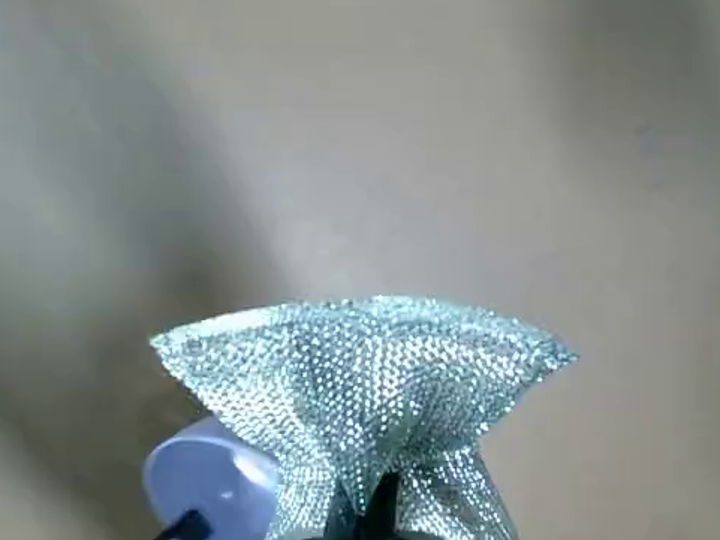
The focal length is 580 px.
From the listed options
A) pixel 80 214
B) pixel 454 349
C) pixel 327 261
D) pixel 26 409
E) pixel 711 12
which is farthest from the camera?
pixel 26 409

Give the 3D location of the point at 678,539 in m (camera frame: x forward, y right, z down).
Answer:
(0.353, 0.207, 0.175)

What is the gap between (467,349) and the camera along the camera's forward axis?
12.7 cm

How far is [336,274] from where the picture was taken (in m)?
0.333

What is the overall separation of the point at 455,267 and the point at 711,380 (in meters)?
0.154

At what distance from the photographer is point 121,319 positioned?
0.393 m

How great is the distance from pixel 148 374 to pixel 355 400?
0.320m

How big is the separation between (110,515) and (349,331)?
1.548 feet

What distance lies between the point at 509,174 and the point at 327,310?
183 millimetres

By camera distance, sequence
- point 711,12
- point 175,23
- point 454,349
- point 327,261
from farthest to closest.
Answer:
point 327,261, point 175,23, point 711,12, point 454,349

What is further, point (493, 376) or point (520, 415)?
point (520, 415)

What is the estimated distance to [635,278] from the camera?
28.7cm

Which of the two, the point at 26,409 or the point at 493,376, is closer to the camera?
the point at 493,376

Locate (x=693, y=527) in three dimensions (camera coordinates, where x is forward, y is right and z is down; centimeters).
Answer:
(34.5, 21.2, 16.4)

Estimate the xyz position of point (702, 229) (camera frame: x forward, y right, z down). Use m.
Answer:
(0.267, 0.165, -0.020)

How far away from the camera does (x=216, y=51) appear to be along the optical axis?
0.970 ft

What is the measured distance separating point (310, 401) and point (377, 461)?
0.83 inches

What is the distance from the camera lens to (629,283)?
28.8 cm

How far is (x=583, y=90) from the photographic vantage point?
0.842ft

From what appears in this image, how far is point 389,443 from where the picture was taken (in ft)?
0.423

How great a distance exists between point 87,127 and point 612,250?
0.954 ft

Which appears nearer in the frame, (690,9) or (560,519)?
(690,9)

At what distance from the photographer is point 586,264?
291 mm
